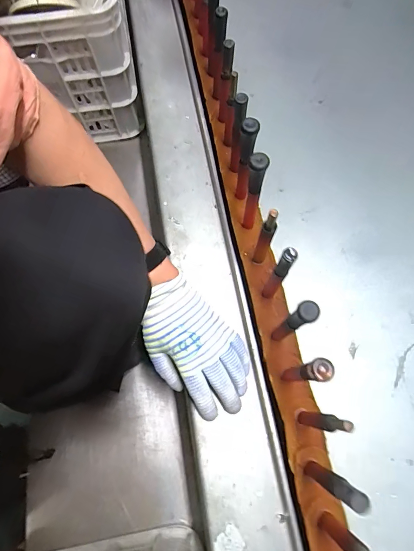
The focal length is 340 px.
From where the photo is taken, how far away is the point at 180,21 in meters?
0.674

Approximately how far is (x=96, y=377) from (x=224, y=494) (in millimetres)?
308

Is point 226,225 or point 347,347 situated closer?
point 347,347

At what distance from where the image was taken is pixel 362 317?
0.472 metres

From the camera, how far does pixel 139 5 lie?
65.7 cm

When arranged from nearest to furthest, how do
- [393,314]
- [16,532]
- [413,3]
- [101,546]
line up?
1. [413,3]
2. [393,314]
3. [101,546]
4. [16,532]

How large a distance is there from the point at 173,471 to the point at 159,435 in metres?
0.059

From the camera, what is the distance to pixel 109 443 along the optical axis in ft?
1.913

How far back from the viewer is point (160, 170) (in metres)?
0.542

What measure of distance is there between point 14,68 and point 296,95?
0.702 meters

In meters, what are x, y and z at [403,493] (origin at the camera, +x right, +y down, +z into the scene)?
(0.230, 0.255, 0.401)

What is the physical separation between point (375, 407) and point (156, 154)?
1.633ft

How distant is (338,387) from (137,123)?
657mm

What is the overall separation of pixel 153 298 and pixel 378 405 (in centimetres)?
31.7

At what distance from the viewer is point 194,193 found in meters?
0.535

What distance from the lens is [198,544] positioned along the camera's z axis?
1.713 feet

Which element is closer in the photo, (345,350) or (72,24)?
(345,350)

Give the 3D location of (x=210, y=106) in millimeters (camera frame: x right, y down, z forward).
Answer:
(6, -293, 573)

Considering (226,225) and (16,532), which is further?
(16,532)

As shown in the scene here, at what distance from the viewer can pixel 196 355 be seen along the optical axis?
0.402 m

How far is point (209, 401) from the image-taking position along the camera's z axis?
0.409 metres

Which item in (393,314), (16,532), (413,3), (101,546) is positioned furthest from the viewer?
(16,532)

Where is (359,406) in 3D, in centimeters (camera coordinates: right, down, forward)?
(19.4, 16.6, 43.4)
